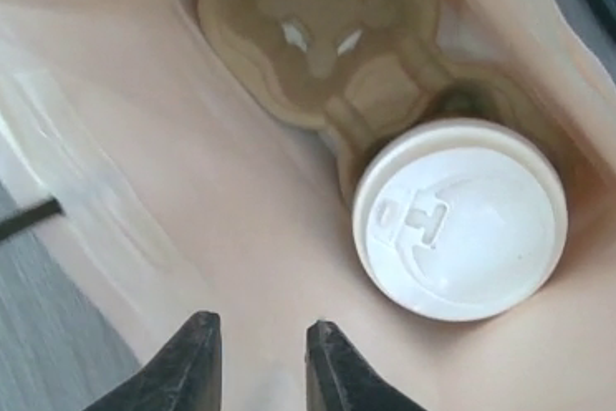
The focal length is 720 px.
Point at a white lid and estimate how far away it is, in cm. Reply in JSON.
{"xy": [457, 203], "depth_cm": 27.8}
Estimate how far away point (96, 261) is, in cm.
18.1
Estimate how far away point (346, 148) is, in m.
0.321
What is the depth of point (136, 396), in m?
0.099
